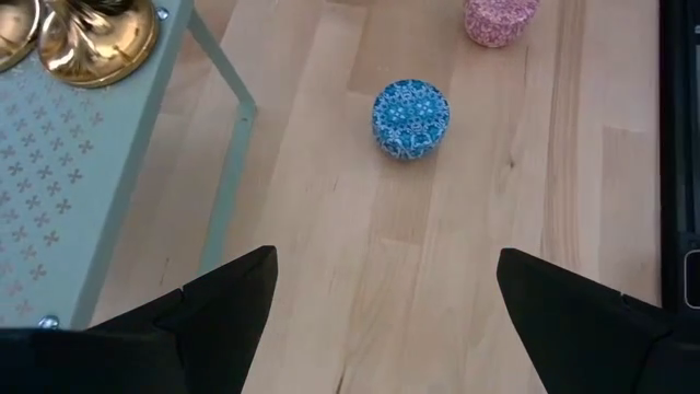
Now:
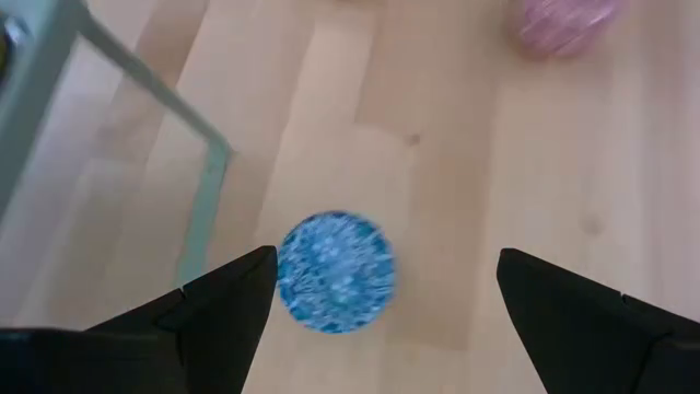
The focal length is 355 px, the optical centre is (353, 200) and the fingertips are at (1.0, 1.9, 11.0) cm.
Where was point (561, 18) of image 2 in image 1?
[493, 17]
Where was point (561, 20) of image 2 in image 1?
[493, 19]
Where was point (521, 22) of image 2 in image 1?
[468, 20]
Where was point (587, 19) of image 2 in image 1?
[510, 19]
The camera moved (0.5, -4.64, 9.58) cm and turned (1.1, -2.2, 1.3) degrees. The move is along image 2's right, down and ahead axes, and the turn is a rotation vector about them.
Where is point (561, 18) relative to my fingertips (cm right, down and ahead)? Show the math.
Same point in image 1: (493, 17)
Lens distortion: small
Corrected for the turn = (493, 17) rotated by (-1.1, 2.2, -1.3) degrees = (503, 19)
Shift in x = 503 - 561 = -58 px
Pixels from centre = 503 - 353 = 150 px
Depth = (focal length * move right - pixels from centre * move ahead) / shift = (355 * 0.5 - 150 * 9.58) / (-58) = (177.5 - 1437) / (-58) = -1259.5 / (-58) = 21.7 cm
Right of the camera: about 12.9 cm
Down from the camera: about -11.3 cm
Offset = (right, down, depth) - fingertips = (12.9, -11.3, 21.7) - (1.0, 1.9, 11.0) = (11.9, -13.2, 10.7) cm
Would the fingertips close on that exact spot? no
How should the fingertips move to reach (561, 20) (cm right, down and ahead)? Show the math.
Same point in image 1: (493, 19)
Lens distortion: small
Corrected for the turn = (493, 19) rotated by (-1.1, 2.2, -1.3) degrees = (503, 21)
Shift in x = 503 - 561 = -58 px
Pixels from centre = 503 - 353 = 150 px
Depth = (focal length * move right - pixels from centre * move ahead) / shift = (355 * 0.5 - 150 * 9.58) / (-58) = (177.5 - 1437) / (-58) = -1259.5 / (-58) = 21.7 cm
Right of the camera: about 12.9 cm
Down from the camera: about -11.2 cm
Offset = (right, down, depth) - fingertips = (12.9, -11.2, 21.7) - (1.0, 1.9, 11.0) = (11.9, -13.1, 10.7) cm
Would the fingertips close on that exact spot? no
